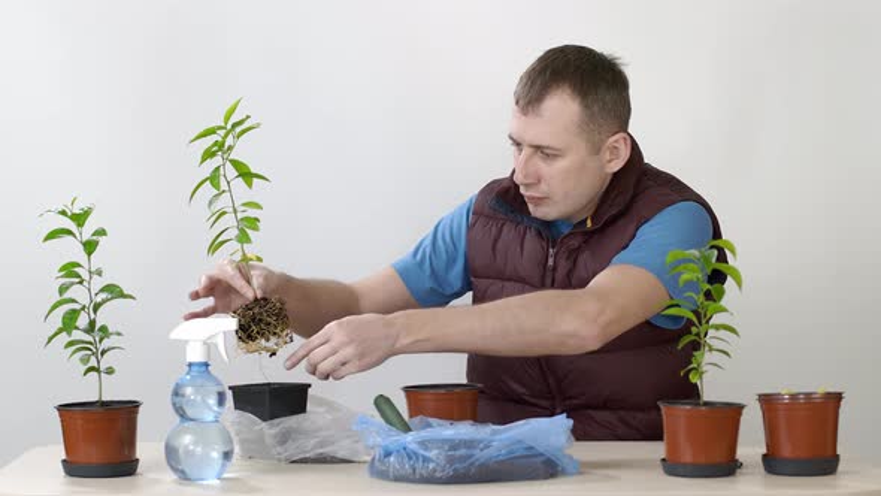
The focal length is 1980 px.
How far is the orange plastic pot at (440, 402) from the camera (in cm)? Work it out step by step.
Edge pixels: (405, 402), (478, 402)
True span ≈ 10.0 cm
Apparent span = 478 - 405 = 73 px
Distance = focal length · true span / apparent span = 1980 · 10.0 / 73 = 271.2 cm
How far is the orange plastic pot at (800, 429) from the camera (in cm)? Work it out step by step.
Edge pixels: (757, 397), (843, 397)
True span ≈ 10.7 cm
Apparent span = 843 - 757 = 86 px
Distance = focal length · true span / apparent span = 1980 · 10.7 / 86 = 246.3 cm
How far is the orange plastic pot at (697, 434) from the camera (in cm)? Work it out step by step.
Edge pixels: (659, 406), (744, 406)
True span ≈ 10.5 cm
Apparent span = 744 - 659 = 85 px
Distance = focal length · true span / apparent span = 1980 · 10.5 / 85 = 244.6 cm
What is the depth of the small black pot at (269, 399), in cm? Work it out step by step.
Edge pixels: (232, 404), (308, 398)
True span ≈ 10.3 cm
Apparent span = √((308 - 232)² + (404 - 398)²) = 76 px
Distance = focal length · true span / apparent span = 1980 · 10.3 / 76 = 268.3 cm
